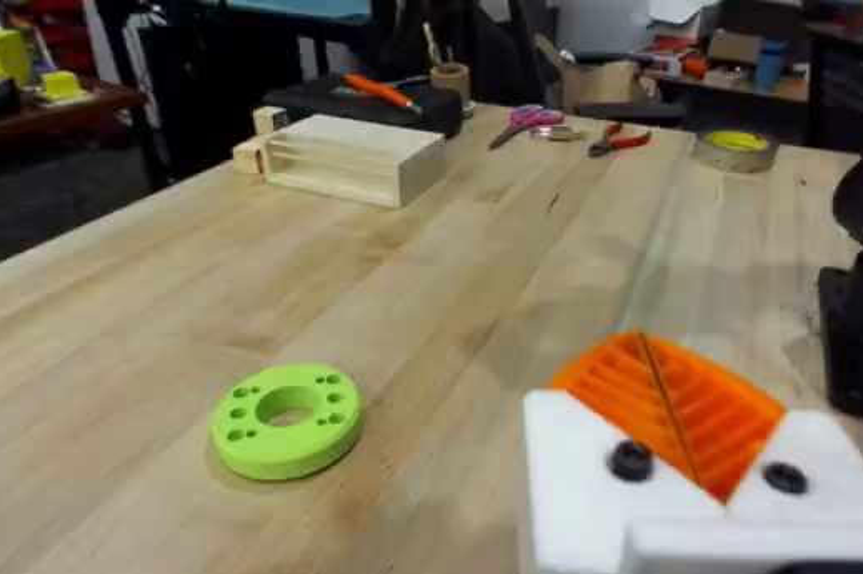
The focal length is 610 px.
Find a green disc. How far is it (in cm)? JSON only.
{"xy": [275, 448], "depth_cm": 34.5}
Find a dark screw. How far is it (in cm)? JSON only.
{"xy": [630, 456], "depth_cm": 12.6}
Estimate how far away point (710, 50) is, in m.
2.021
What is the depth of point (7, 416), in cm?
38.9
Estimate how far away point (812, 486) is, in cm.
12.0
